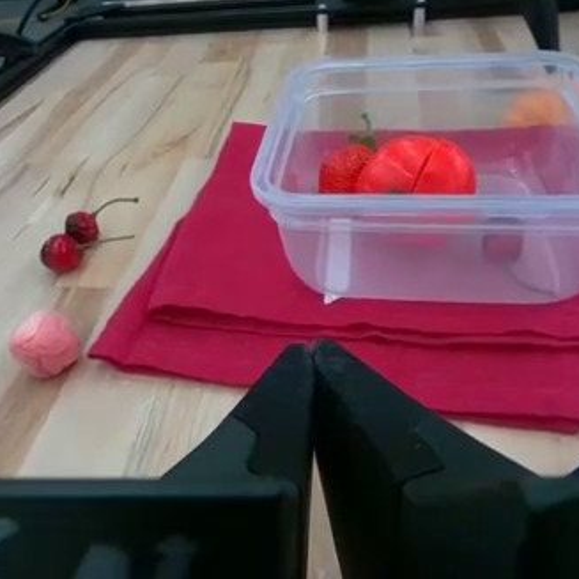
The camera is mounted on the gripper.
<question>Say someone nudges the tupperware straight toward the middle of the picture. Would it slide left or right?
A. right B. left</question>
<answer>B</answer>
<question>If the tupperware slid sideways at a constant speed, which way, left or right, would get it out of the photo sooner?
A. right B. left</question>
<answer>A</answer>
